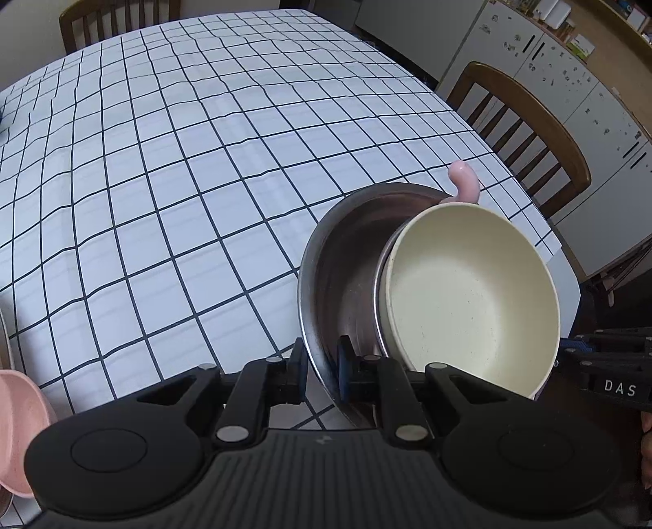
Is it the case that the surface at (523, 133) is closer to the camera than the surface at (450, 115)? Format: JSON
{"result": false}
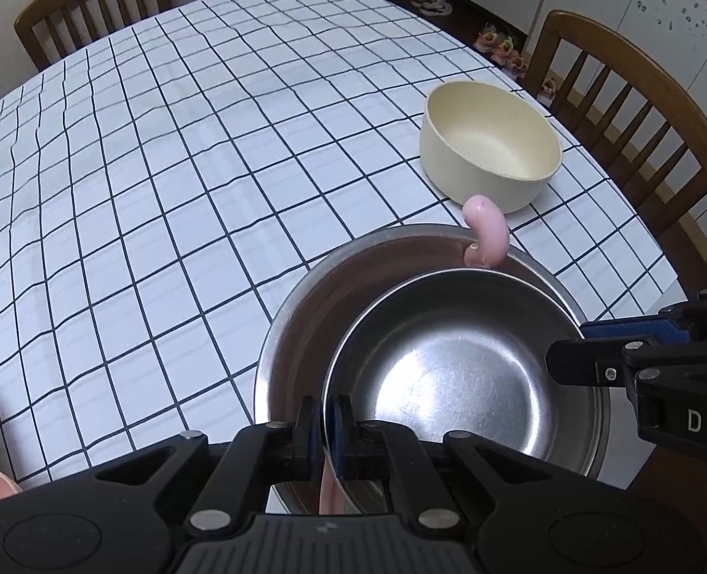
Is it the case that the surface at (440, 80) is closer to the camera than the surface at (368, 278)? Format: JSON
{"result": false}
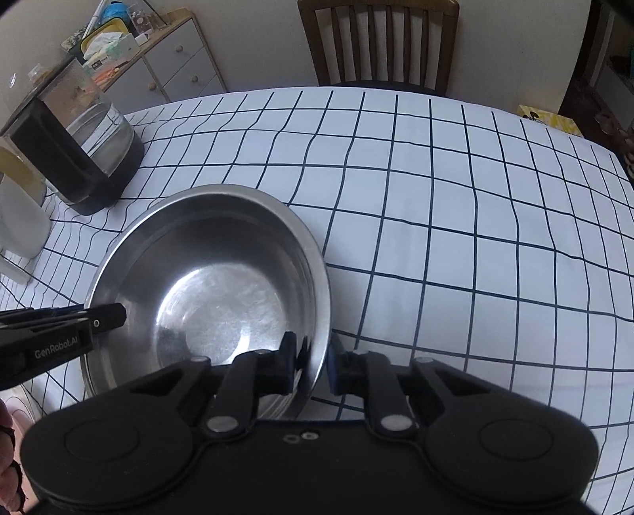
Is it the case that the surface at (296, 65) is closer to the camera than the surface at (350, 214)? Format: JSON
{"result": false}
